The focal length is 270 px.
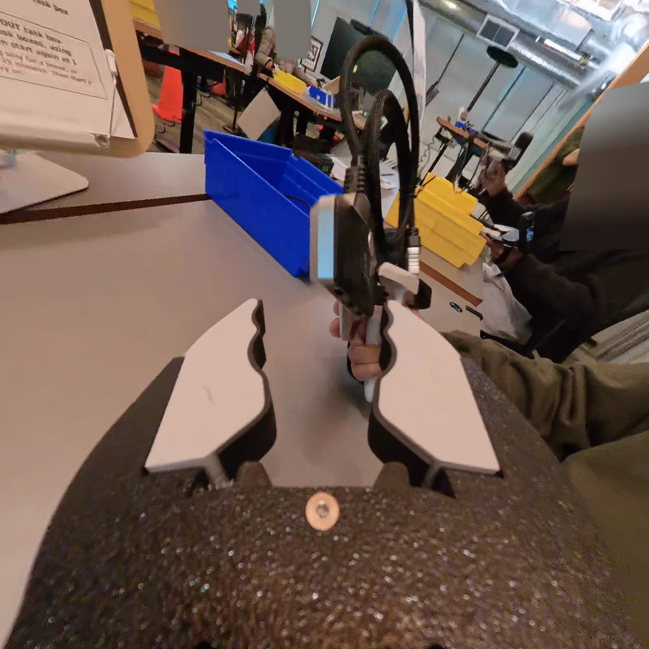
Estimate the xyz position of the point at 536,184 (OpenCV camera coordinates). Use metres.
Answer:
(2.169, -1.432, 2.784)

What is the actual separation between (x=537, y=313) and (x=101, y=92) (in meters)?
1.274

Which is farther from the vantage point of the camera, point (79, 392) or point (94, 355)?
point (94, 355)

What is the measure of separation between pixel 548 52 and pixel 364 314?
7.198 m

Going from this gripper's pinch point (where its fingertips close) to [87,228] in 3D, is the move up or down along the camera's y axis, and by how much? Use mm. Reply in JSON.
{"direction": "up", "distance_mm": 107}

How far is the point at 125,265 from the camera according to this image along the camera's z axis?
31.8 centimetres

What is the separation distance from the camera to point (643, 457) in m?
0.253

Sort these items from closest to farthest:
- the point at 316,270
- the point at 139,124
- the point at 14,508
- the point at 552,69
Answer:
the point at 316,270, the point at 14,508, the point at 139,124, the point at 552,69

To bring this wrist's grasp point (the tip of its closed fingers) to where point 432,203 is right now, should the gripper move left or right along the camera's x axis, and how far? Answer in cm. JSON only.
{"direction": "right", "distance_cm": 36.1}

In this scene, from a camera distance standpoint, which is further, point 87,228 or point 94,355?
point 87,228

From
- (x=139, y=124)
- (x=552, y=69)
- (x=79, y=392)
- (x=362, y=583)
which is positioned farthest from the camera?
(x=552, y=69)

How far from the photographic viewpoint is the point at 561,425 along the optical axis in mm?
336

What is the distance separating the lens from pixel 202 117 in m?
3.312

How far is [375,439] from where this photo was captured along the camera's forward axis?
7.5 cm

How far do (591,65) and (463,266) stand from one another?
627.2 cm

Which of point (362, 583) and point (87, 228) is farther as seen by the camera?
point (87, 228)

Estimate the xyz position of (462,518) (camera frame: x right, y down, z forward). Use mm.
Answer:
(24, 34, 48)

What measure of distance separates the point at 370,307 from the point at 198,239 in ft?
1.125

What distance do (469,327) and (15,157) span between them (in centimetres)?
78.9

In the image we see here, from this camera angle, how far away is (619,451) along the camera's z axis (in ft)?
0.882

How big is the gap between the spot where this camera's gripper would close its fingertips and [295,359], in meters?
0.191

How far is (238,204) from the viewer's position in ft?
1.525

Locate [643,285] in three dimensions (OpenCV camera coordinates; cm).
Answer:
(92.7, -11.3, 79.1)

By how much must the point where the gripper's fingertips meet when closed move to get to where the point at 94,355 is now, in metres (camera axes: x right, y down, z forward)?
(-0.198, 0.038, 0.092)

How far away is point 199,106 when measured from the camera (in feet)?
11.771

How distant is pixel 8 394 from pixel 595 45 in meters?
6.881

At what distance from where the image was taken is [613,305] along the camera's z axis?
0.814 meters
